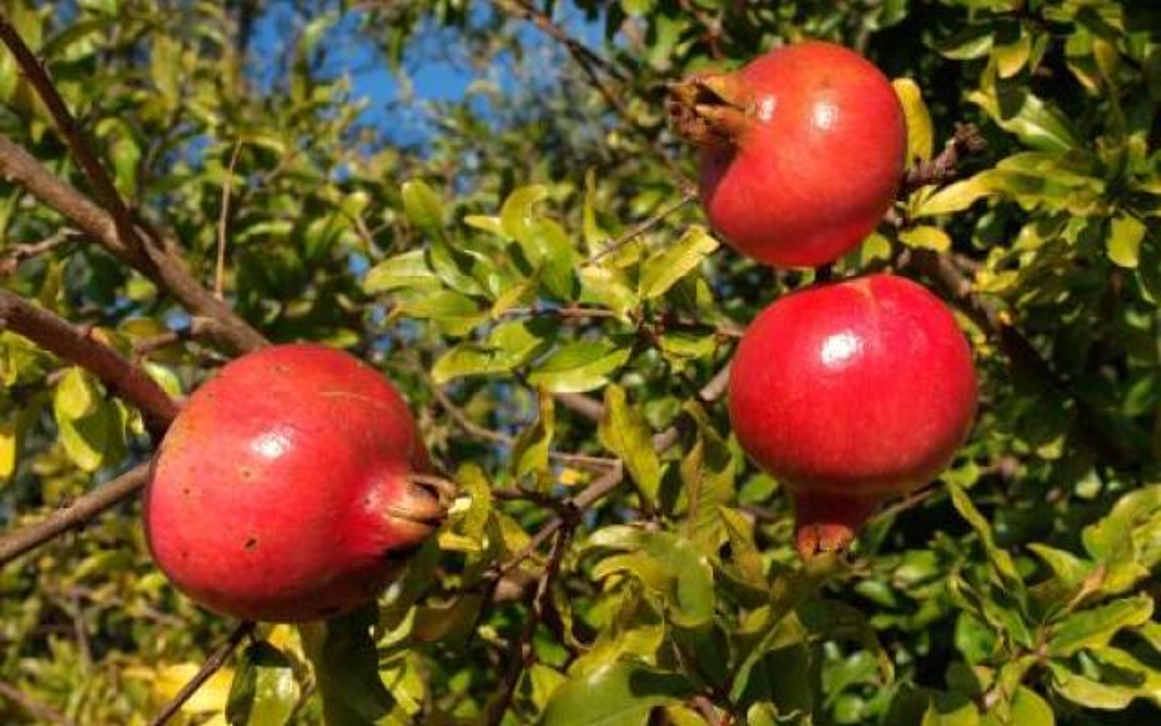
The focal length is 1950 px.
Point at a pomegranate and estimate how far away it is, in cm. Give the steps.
Position in the image: (287, 487)
Opposite edges: (164, 570), (403, 407)
Size in the image = sqrt((403 - 164)**2 + (570 - 407)**2) = 289 px
True size ~ 7.8 cm
Depth = focal length * true size / size in the image = 1950 * 7.8 / 289 = 52.6 cm
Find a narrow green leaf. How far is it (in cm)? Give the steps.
Position in the image: (630, 441)
Opposite edges: (606, 389), (655, 503)
Size in the image = sqrt((655 - 606)**2 + (503 - 389)**2) = 124 px
True size ~ 4.1 cm
Depth = focal length * true size / size in the image = 1950 * 4.1 / 124 = 64.5 cm
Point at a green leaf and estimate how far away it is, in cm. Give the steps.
Position in the image: (661, 570)
Opposite edges: (597, 530), (713, 605)
Size in the image = sqrt((713 - 597)**2 + (605 - 530)**2) = 138 px
True size ~ 4.0 cm
Depth = focal length * true size / size in the image = 1950 * 4.0 / 138 = 56.5 cm
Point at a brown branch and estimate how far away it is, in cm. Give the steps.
Position in the image: (606, 480)
Opposite edges: (494, 578), (728, 376)
Size in the image = sqrt((728 - 494)**2 + (578 - 376)**2) = 309 px
True size ~ 10.6 cm
Depth = focal length * true size / size in the image = 1950 * 10.6 / 309 = 66.9 cm
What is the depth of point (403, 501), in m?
0.54
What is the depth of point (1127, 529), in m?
0.69
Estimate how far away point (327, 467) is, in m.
0.53
